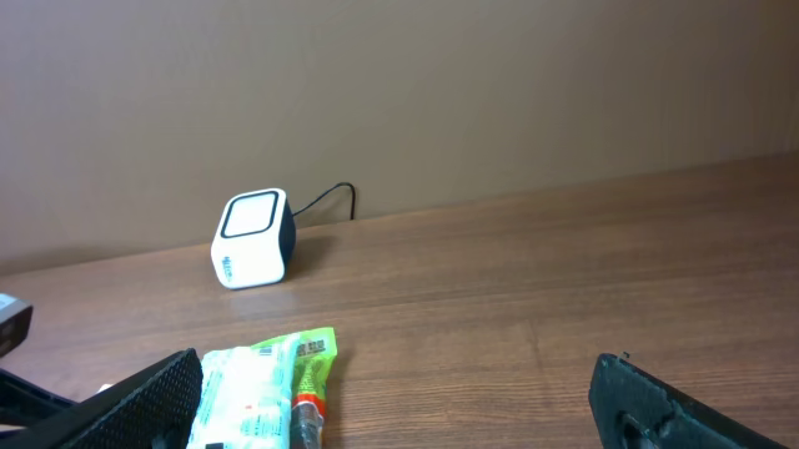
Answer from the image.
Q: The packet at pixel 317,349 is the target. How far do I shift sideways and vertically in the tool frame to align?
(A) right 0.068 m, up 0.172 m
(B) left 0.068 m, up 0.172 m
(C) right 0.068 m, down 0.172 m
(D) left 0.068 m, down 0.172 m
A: D
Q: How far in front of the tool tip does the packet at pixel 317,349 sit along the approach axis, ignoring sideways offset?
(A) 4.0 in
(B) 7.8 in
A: B
